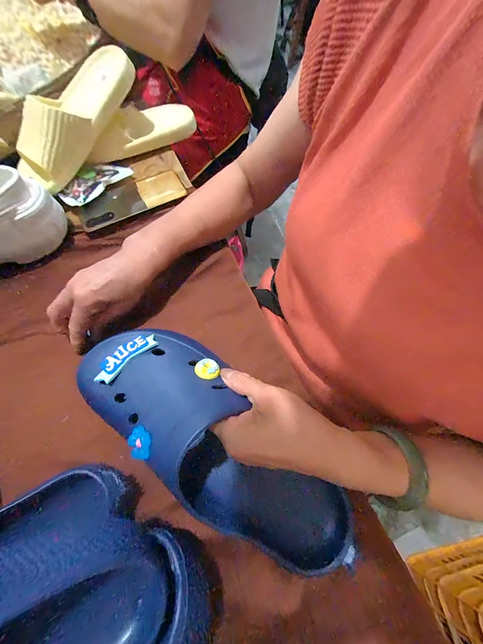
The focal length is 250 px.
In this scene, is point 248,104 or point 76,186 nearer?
point 76,186

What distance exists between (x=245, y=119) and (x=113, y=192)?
1.481ft

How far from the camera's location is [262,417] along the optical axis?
0.641 ft

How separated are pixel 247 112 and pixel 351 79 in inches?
22.85

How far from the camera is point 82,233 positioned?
37.4 cm

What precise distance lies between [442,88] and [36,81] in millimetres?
555

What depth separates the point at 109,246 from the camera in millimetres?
372

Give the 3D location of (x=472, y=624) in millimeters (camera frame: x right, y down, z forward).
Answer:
(474, 621, 517)

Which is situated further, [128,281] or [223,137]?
[223,137]

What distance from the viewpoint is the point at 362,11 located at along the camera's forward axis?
0.163 metres

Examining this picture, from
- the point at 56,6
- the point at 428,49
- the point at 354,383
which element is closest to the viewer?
the point at 428,49

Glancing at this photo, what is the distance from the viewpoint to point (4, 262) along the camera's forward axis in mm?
339

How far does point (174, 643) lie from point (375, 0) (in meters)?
0.484

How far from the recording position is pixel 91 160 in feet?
1.274

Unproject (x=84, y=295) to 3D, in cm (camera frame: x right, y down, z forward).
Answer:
(-16.2, -2.8, 26.0)

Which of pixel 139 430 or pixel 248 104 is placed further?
pixel 248 104

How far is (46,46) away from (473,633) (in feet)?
4.650

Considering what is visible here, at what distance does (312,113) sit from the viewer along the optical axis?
8.68 inches

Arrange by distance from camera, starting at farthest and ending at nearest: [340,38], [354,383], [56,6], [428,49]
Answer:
[56,6] → [354,383] → [340,38] → [428,49]

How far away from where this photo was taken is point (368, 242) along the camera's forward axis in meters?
0.189

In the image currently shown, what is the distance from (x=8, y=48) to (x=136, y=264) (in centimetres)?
54.2

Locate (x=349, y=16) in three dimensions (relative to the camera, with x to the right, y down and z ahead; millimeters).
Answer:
(72, -204, 168)

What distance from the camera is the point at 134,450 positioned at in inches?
8.17
